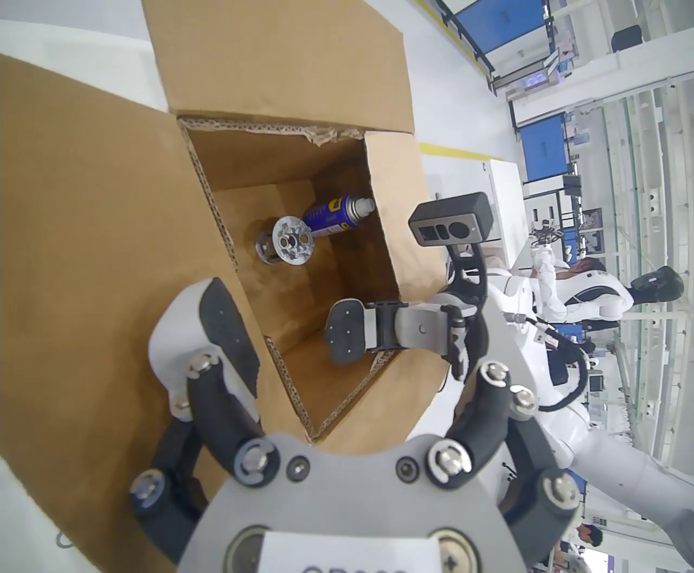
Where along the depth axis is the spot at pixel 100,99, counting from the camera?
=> ~10.7 centimeters.
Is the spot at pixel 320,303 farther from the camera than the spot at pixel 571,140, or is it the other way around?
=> The spot at pixel 571,140.
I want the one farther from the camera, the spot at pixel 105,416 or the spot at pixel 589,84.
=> The spot at pixel 589,84.
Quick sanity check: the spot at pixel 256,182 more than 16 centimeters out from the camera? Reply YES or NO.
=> YES.
